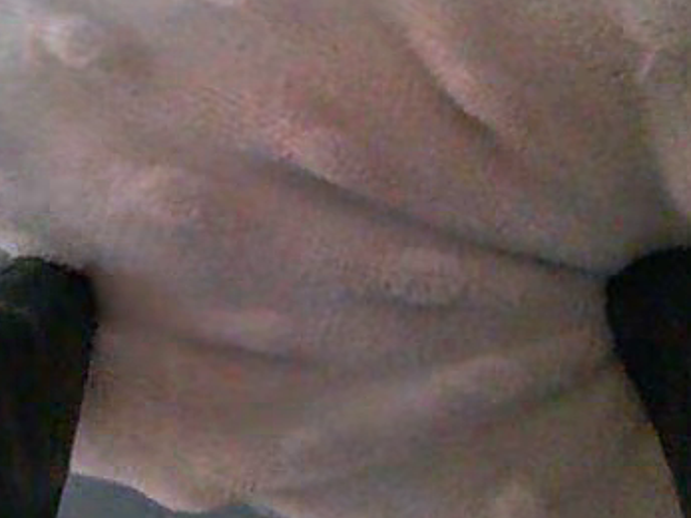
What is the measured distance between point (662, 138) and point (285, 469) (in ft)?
0.188

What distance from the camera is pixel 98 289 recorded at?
9.3 centimetres

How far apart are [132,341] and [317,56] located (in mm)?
41

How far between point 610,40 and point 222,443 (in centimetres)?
6.4

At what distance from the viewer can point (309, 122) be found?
3.33 inches

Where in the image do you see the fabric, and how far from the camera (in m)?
(345, 263), 0.090 m

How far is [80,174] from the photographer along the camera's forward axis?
8.8 cm

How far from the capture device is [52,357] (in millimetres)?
79

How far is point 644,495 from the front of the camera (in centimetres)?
9.9

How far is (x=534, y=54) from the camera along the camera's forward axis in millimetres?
82

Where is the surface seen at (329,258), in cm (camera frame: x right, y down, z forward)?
(-0.2, 0.0, 8.9)

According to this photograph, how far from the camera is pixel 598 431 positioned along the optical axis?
9.8 cm

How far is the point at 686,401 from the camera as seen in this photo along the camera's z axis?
0.084m

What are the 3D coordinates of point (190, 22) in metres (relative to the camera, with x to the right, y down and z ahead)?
(-0.017, -0.025, 0.084)

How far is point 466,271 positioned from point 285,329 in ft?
0.072
